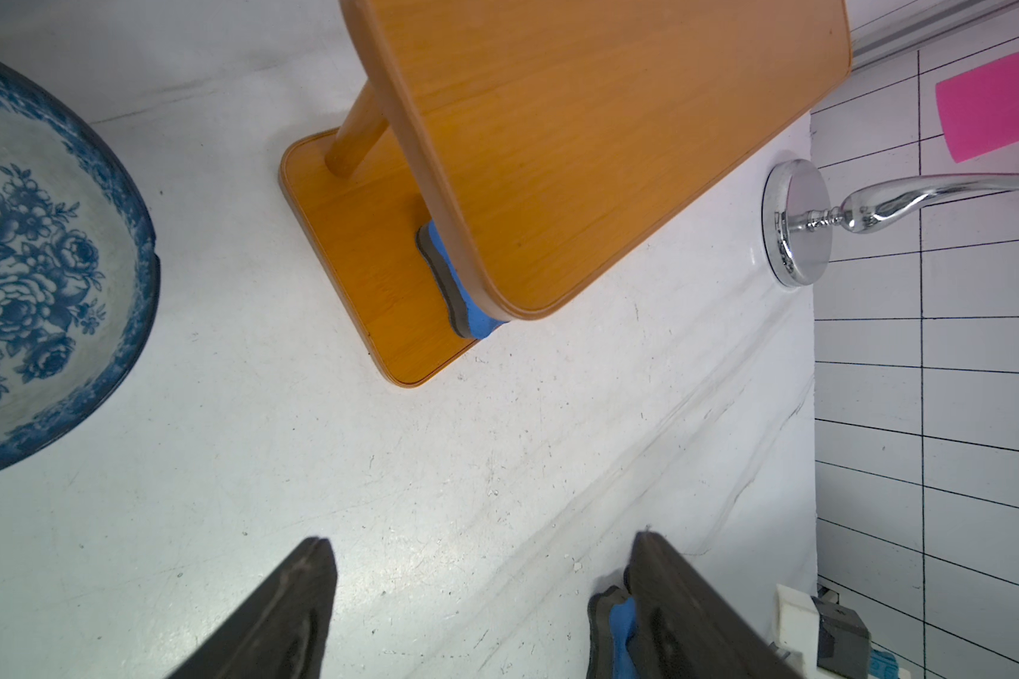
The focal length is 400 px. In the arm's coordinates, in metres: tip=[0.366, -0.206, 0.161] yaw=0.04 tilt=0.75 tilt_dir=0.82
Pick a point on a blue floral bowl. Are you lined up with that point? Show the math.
Blue floral bowl: at (19, 263)
Spot straight below the gripper: (323, 432)
Offset right in the image ≈ -0.112 m
Offset up in the image ≈ 0.075 m
Image right, in the arm's axes = (cos(yaw), sin(yaw)) = (cos(0.04), sin(0.04)) = (0.999, 0.040)
Image up, in the arm's axes = (-sin(yaw), cos(yaw)) = (-0.040, 0.999)
Move = offset right * image right + offset up * image up = -0.112 * (0.999, 0.040) + 0.075 * (-0.040, 0.999) = (-0.115, 0.070) m
Target = tip + move = (0.366, -0.206) + (-0.115, 0.070) = (0.251, -0.136) m
Distance to move = sqrt((-0.115)^2 + 0.070^2) = 0.135 m
Lined up (within 0.02 m)? 0.135 >= 0.02, so no
